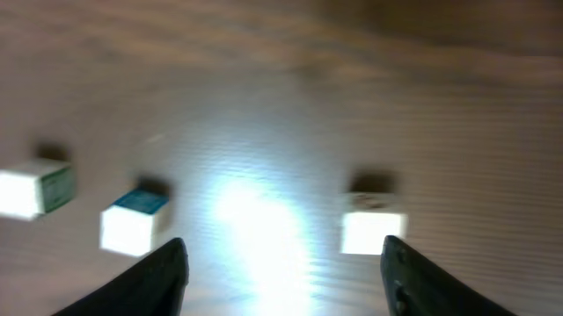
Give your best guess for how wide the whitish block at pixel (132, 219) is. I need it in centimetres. 3.8 centimetres
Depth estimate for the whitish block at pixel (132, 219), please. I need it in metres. 0.187 metres
